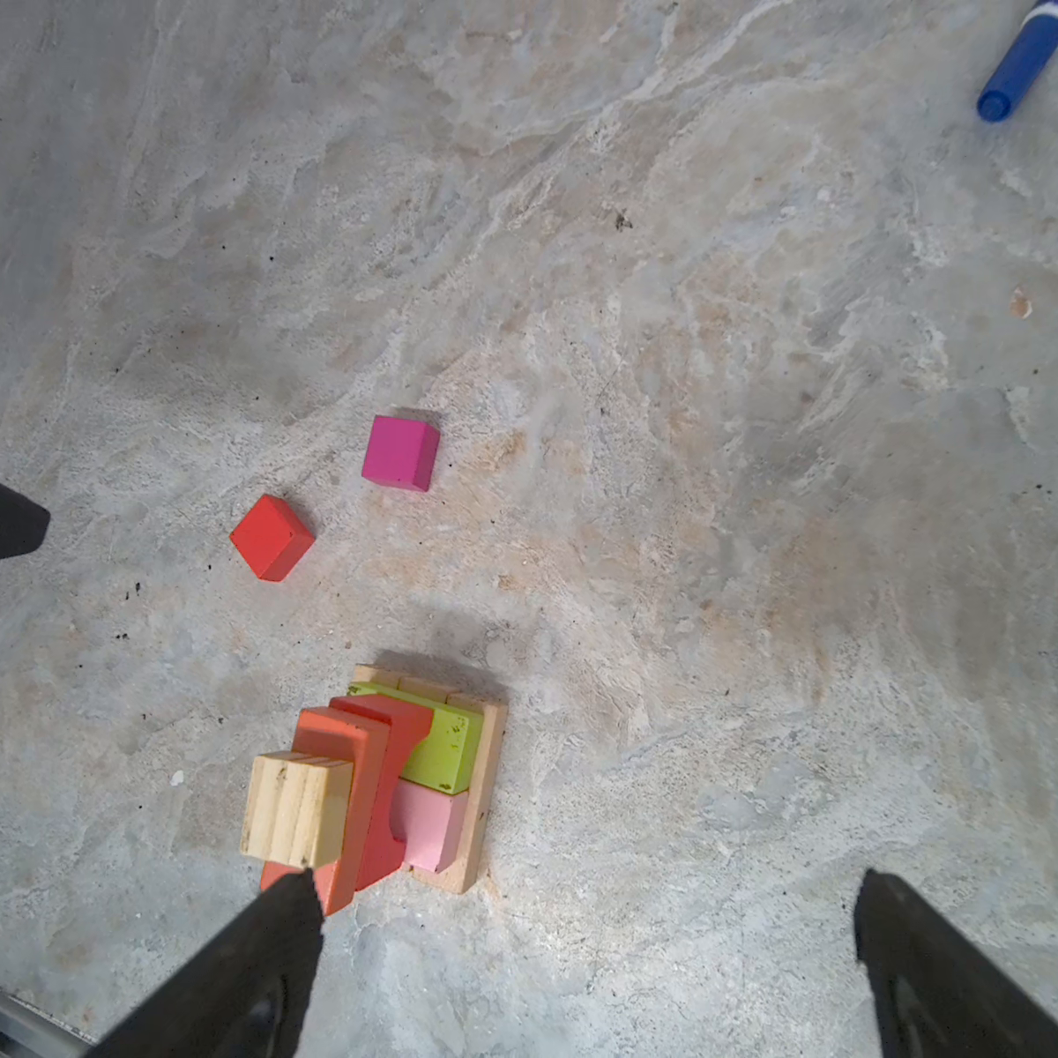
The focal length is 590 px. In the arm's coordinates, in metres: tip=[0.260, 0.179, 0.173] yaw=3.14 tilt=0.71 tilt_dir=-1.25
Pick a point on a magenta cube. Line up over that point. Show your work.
Magenta cube: at (405, 443)
Spot straight below the gripper: (682, 778)
Offset right in the image ≈ -0.125 m
Offset up in the image ≈ 0.145 m
Image right, in the arm's axes = (cos(yaw), sin(yaw)) = (cos(3.14), sin(3.14)) = (-1.000, 0.002)
Image up, in the arm's axes = (-sin(yaw), cos(yaw)) = (-0.002, -1.000)
Move = offset right * image right + offset up * image up = -0.125 * (-1.000, 0.002) + 0.145 * (-0.002, -1.000) = (0.125, -0.145) m
Goal = tip + move = (0.260, 0.179) + (0.125, -0.145) = (0.385, 0.034) m
Length of the move = sqrt(0.125^2 + (-0.145)^2) = 0.191 m
Lined up to begin with (within 0.02 m)? 0.191 >= 0.02, so no
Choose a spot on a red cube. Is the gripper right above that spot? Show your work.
Red cube: at (270, 538)
Spot straight below the gripper: (682, 778)
Offset right in the image ≈ -0.200 m
Offset up in the image ≈ 0.107 m
Image right, in the arm's axes = (cos(yaw), sin(yaw)) = (cos(3.14), sin(3.14)) = (-1.000, 0.002)
Image up, in the arm's axes = (-sin(yaw), cos(yaw)) = (-0.002, -1.000)
Move = offset right * image right + offset up * image up = -0.200 * (-1.000, 0.002) + 0.107 * (-0.002, -1.000) = (0.200, -0.107) m
Goal = tip + move = (0.260, 0.179) + (0.200, -0.107) = (0.460, 0.072) m
Length of the move = sqrt(0.200^2 + (-0.107)^2) = 0.227 m
Lined up (within 0.02 m)? 0.227 >= 0.02, so no
